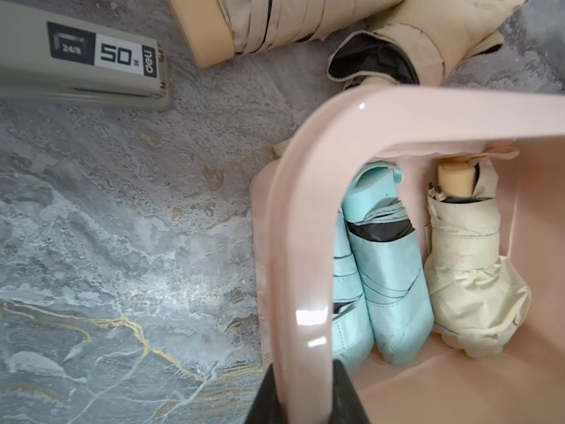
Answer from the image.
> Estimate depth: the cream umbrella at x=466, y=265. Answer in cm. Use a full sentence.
The cream umbrella at x=466, y=265 is at a depth of 21.1 cm.
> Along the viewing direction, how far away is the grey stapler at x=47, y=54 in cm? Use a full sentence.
From the lens, the grey stapler at x=47, y=54 is about 12.2 cm away.
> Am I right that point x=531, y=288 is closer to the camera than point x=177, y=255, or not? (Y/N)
N.
